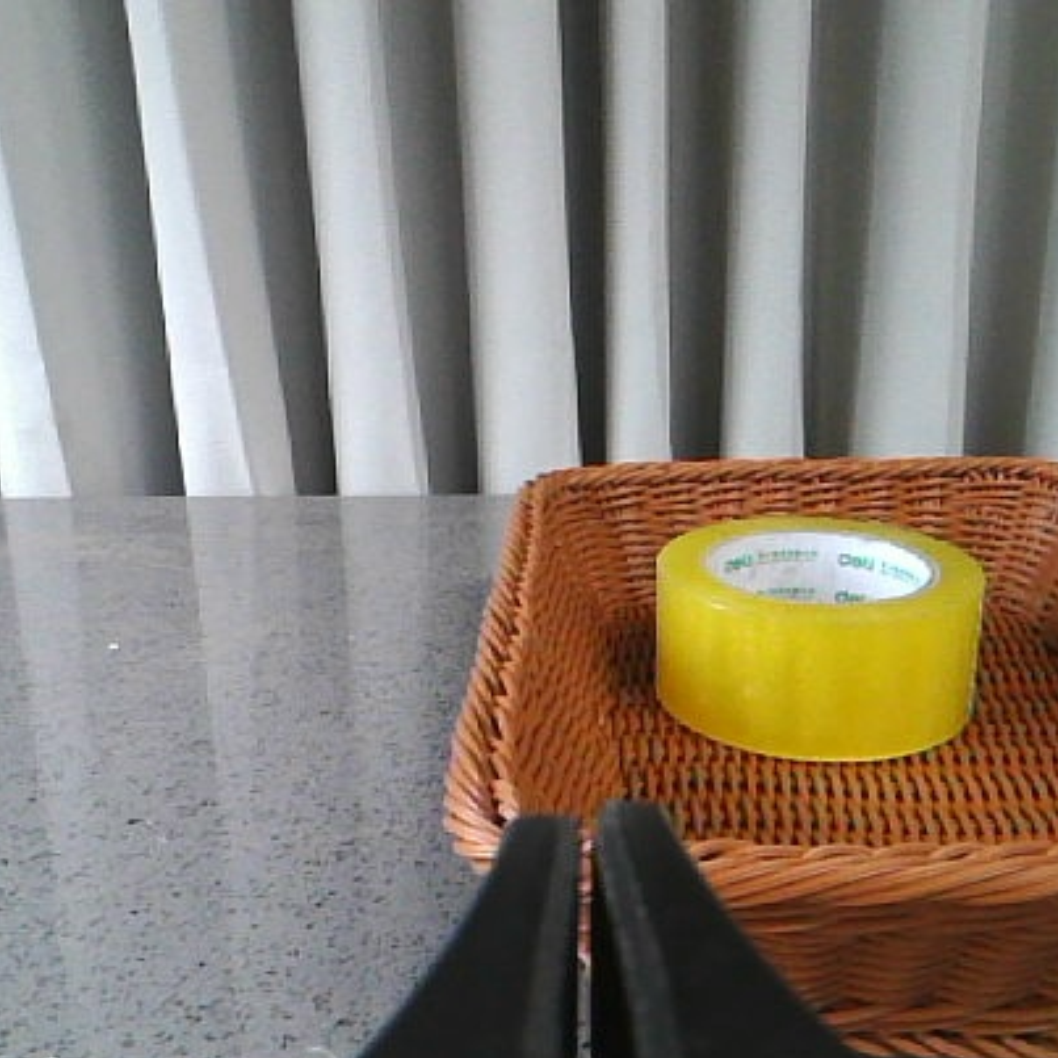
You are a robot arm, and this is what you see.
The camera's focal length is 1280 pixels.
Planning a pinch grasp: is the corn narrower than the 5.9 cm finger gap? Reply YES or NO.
No corn in this image
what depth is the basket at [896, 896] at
25.5 cm
